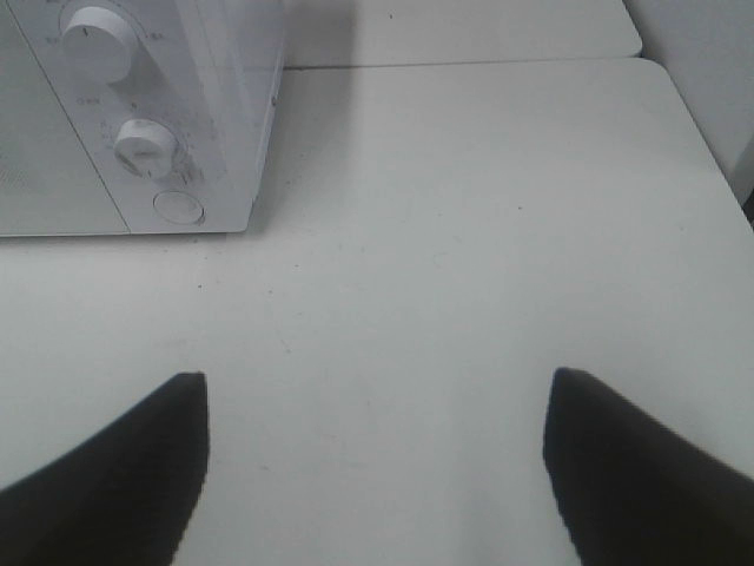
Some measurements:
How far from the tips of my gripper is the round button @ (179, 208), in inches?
14.3
